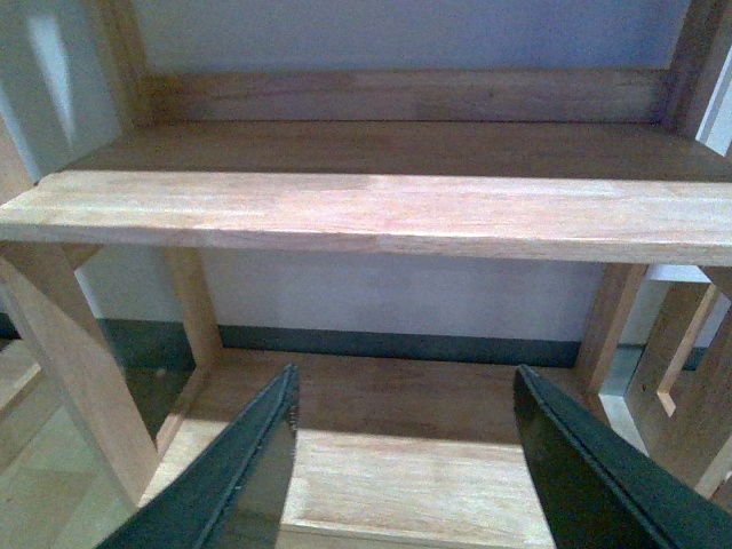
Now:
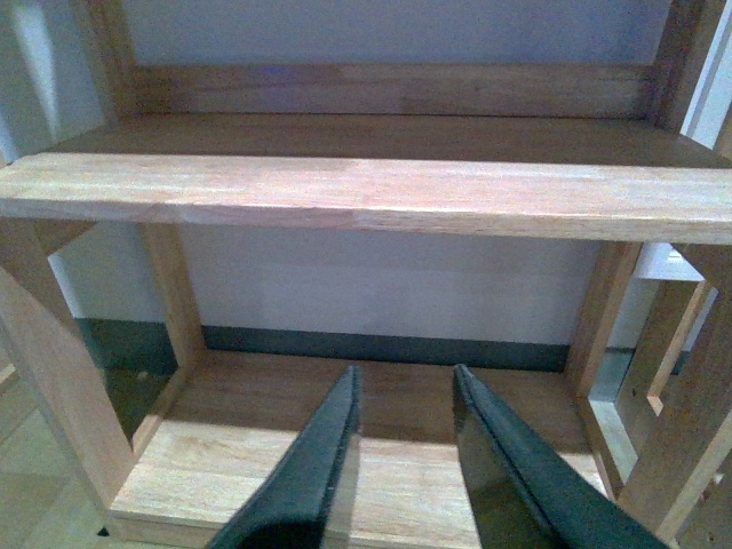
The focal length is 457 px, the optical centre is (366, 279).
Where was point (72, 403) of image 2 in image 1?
[101, 410]
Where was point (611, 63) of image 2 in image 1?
[626, 66]
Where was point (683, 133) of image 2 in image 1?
[698, 139]
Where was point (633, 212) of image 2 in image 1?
[649, 235]
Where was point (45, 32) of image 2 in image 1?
[61, 46]
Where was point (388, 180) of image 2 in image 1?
[407, 200]
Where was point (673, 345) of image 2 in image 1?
[684, 343]
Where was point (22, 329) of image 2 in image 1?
[54, 345]
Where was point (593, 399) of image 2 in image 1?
[603, 394]
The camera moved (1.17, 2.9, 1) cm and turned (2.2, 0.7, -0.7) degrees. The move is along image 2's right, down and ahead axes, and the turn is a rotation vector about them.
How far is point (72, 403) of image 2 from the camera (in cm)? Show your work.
Match in image 1: (101, 410)
Lens distortion: small
With the camera's turn undone = (101, 410) rotated by (-2.2, -0.7, 0.7) degrees = (89, 427)
Parallax in y = 427 - 403 = 24 px
Pixels from centre = 427 - 279 = 148 px
Depth = (focal length * move down - pixels from centre * move ahead) / parallax = (457 * 2.9 - 148 * 1) / 24 = (1325.3 - 148) / 24 = 1177.3 / 24 = 49.1 cm
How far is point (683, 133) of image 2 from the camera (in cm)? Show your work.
Match in image 1: (698, 139)
Lens distortion: small
With the camera's turn undone = (698, 139) rotated by (-2.2, -0.7, 0.7) degrees = (688, 163)
Parallax in y = 163 - 133 = 30 px
Pixels from centre = 163 - 279 = -116 px
Depth = (focal length * move down - pixels from centre * move ahead) / parallax = (457 * 2.9 - (-116) * 1) / 30 = (1325.3 - (-116)) / 30 = 1441.3 / 30 = 48.0 cm
